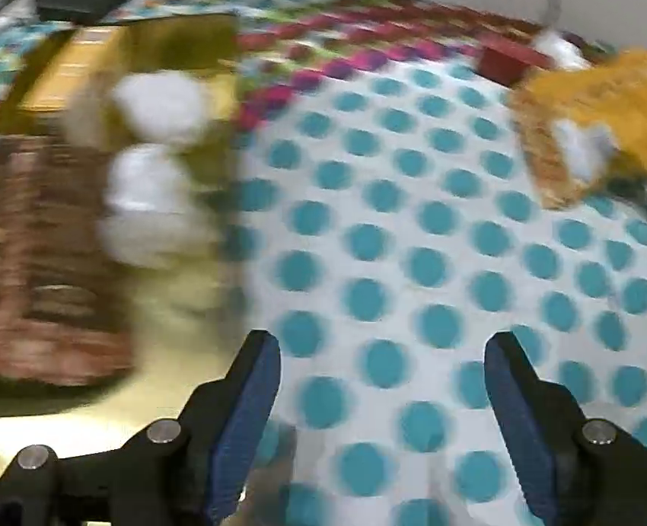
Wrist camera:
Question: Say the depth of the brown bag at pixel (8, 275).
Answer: ~6.5 in

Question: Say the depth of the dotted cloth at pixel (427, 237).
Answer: ~9.9 in

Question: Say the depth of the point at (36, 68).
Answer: ~10.1 in

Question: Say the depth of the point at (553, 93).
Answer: ~11.0 in

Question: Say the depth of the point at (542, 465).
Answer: ~2.9 in

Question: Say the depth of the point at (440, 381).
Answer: ~8.2 in

